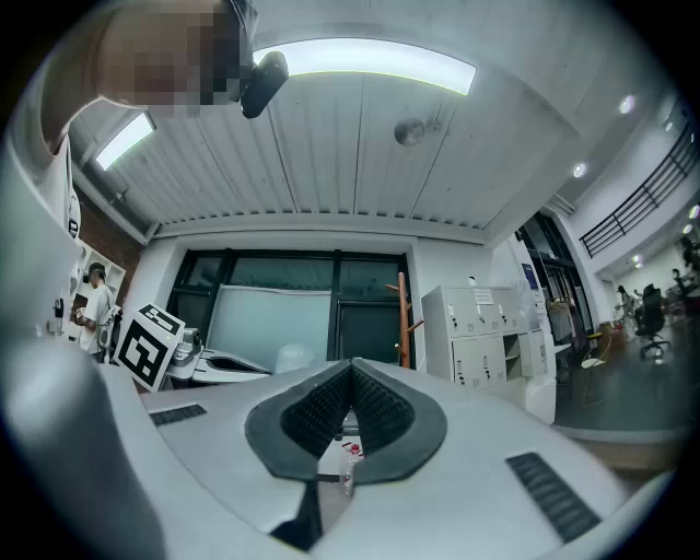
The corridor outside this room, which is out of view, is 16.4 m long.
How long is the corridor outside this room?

The corridor is 16.4 m long.

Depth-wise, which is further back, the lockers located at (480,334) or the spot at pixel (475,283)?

The spot at pixel (475,283), it's more distant.

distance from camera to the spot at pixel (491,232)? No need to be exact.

It's 1.9 m away.

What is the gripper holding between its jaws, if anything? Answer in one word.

Nothing

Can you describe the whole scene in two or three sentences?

A fisheye view looks out over a pale gripper with dark, textured jaws into a white-walled indoor space with a ribbed ceiling and bright light panels. Pale lockers and a brown wooden stand are near dark-framed windows, and a person in a cap stands on the left beside a block with black-and-white marker patterns. On the right, the room opens onto a larger area with chairs and a railing above.

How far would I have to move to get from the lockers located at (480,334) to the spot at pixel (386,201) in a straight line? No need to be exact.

approx 1.7 m

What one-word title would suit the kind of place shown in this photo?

Workspace

